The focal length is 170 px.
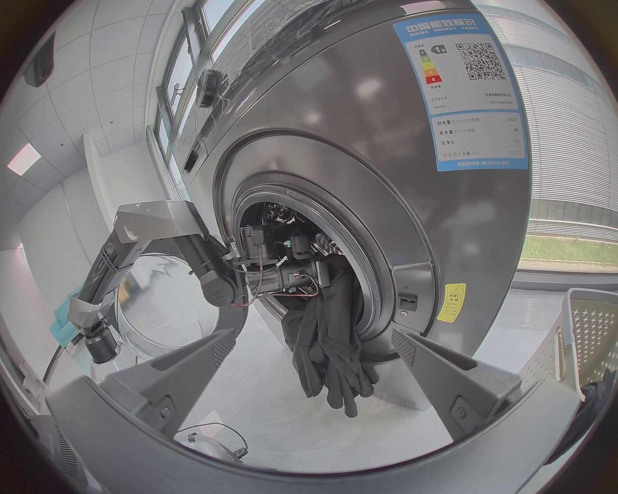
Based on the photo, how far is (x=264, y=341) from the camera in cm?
73.7

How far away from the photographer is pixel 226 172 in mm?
251

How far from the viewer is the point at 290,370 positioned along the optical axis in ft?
1.865

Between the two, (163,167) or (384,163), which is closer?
(384,163)

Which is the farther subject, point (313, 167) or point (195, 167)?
point (195, 167)

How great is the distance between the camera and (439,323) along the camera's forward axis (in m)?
0.146

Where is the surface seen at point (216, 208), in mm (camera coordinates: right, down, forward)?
(-209, -88, 343)

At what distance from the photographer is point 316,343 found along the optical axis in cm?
29.2

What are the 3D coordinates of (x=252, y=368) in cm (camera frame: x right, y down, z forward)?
(-24.7, 53.0, 60.9)

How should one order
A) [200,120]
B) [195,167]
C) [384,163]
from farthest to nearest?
[195,167]
[200,120]
[384,163]

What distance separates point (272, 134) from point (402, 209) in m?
0.150

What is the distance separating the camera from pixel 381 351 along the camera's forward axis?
0.246 metres

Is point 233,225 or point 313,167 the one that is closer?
point 313,167

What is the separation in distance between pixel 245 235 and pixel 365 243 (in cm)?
18.9

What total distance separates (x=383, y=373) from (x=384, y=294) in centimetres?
22.9

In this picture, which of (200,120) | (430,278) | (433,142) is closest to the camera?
(433,142)

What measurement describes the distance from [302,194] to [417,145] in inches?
4.93

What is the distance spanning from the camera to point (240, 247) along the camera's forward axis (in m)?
0.366

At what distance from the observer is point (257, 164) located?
0.654 ft

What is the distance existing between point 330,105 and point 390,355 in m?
0.343

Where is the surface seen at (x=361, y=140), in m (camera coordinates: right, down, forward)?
(0.040, -0.082, 0.112)

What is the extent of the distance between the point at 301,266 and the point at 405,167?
8.69 inches

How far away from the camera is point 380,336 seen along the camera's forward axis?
0.747 feet
